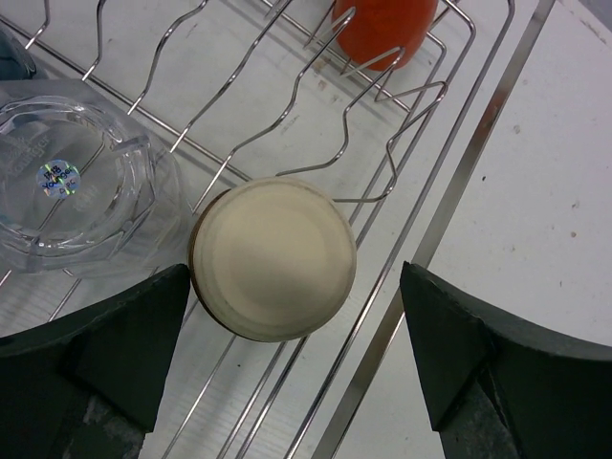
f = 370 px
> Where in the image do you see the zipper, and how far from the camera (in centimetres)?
I can't find the zipper in this picture.
> whether the spot at (544, 267) is farther from the viewer than the spot at (350, 190)
(yes/no)
Yes.
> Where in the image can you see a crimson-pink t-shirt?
I can't see the crimson-pink t-shirt here.
> Is the upside-down cream cup nearer to the point the photo was taken from than the spot at (506, 243)? (yes/no)
Yes.
> Give the pixel coordinates of an orange-red mug.
(382, 23)
